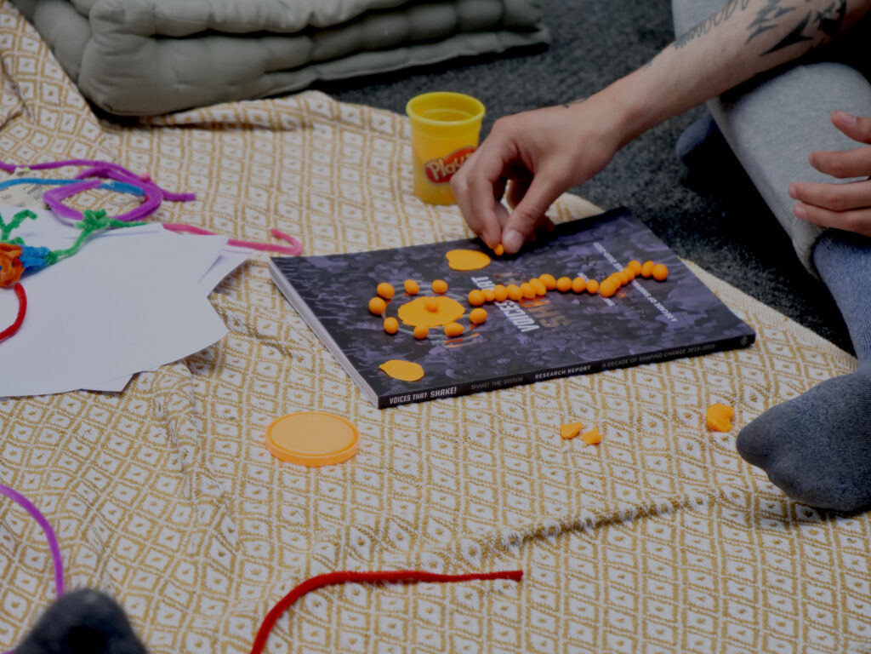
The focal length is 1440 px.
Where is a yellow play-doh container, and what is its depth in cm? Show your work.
Position in the image: (441, 140)
Edges: (429, 203), (451, 93)
Size in the image = √((451 − 429)² + (203 − 93)²) = 112 px
Actual size ≈ 9.5 cm
Distance from the camera = focal length × actual size / size in the image = 1440 × 9.5 / 112 = 122.1 cm
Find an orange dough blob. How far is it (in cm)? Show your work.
Position in the image: (428, 316)
Edges: (397, 313), (465, 310)
Size in the image = √((465 − 397)² + (313 − 310)²) = 68 px
Actual size ≈ 5.0 cm
Distance from the camera = focal length × actual size / size in the image = 1440 × 5.0 / 68 = 105.9 cm
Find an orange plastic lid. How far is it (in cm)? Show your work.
Position in the image: (312, 438)
Edges: (266, 436), (359, 440)
Size in the image = √((359 − 266)² + (440 − 436)²) = 93 px
Actual size ≈ 6.2 cm
Distance from the camera = focal length × actual size / size in the image = 1440 × 6.2 / 93 = 96.0 cm
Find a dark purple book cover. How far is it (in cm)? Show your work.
Position in the image: (510, 324)
Edges: (301, 314), (733, 314)
Size in the image = 733 − 301 = 432 px
Actual size ≈ 32.1 cm
Distance from the camera = focal length × actual size / size in the image = 1440 × 32.1 / 432 = 107.0 cm
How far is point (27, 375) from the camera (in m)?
0.99
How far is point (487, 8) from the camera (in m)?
1.53
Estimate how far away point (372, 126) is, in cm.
134.9
